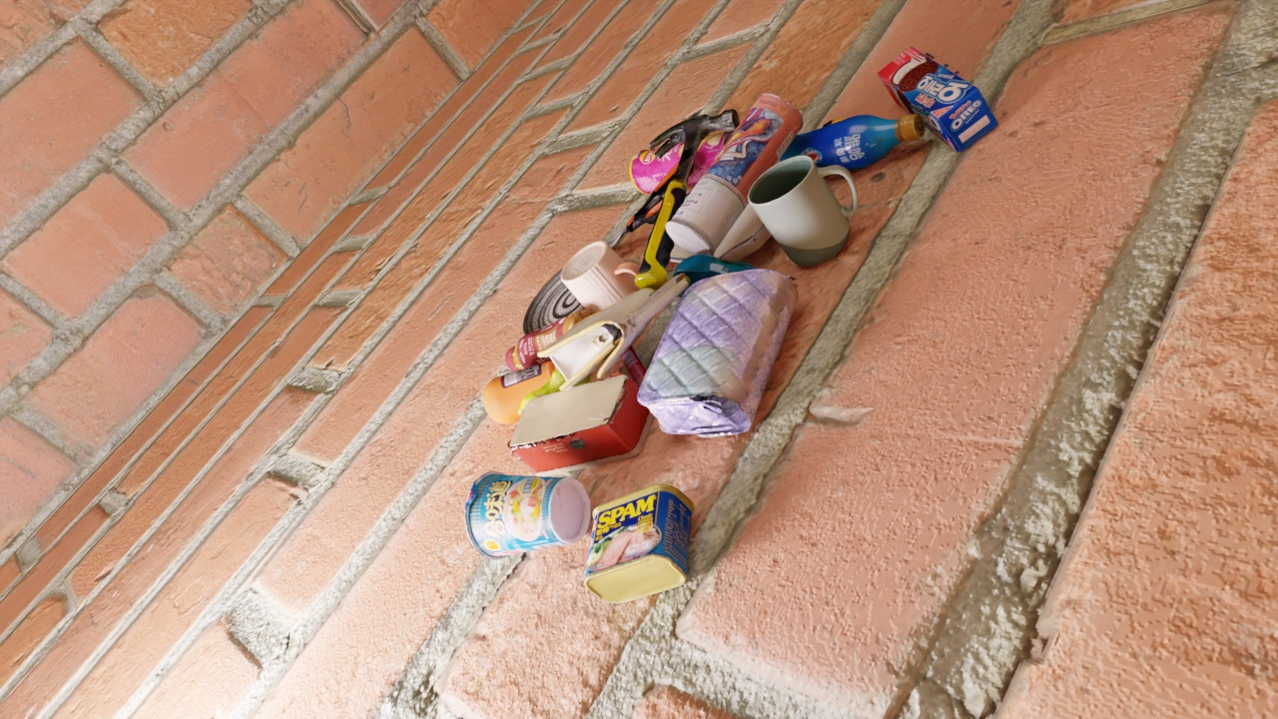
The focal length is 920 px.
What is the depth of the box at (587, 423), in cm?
107.6
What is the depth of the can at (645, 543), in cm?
87.0
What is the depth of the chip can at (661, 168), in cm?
140.7
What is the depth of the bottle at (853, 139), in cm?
115.9
